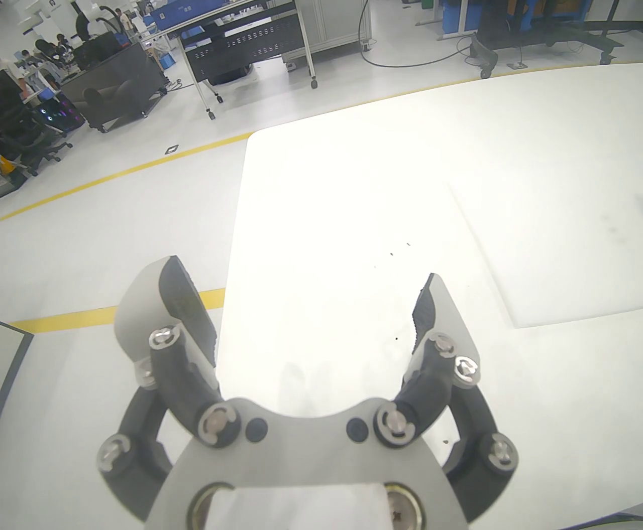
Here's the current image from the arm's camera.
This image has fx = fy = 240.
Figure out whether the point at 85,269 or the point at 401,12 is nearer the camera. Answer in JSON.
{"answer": "point at 85,269"}
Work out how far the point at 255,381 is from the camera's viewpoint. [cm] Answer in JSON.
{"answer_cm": 23}
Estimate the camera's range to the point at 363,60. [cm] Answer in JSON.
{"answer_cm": 231}
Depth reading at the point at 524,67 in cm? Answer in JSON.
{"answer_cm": 165}
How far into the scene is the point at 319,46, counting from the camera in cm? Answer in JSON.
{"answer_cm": 243}
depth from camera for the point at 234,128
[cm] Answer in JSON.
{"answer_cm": 207}
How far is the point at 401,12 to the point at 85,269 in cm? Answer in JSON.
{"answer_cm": 487}
